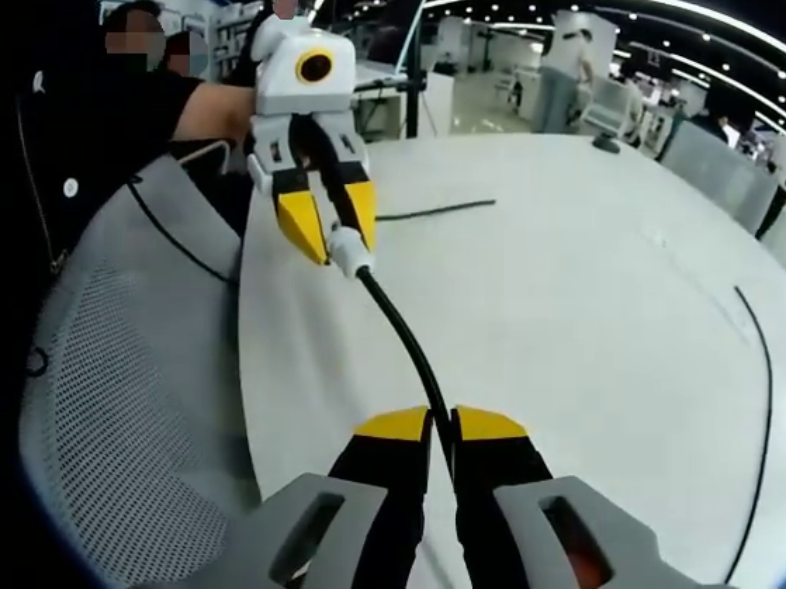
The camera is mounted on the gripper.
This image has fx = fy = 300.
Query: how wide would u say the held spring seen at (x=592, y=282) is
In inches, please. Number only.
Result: not found
